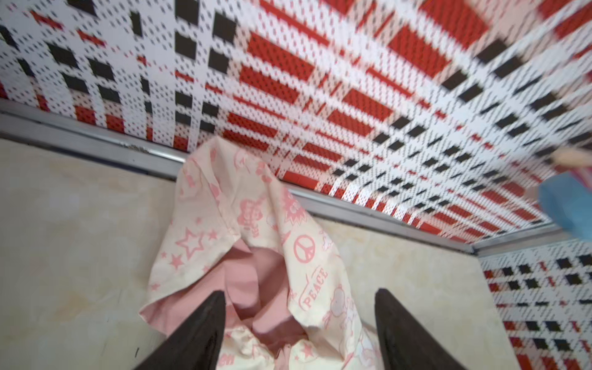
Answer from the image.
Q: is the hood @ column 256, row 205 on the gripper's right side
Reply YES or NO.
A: NO
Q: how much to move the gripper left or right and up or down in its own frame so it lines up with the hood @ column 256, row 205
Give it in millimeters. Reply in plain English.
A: Shift 53 millimetres to the left and 53 millimetres down.
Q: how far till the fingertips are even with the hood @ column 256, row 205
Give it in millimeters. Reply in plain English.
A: 158 millimetres.
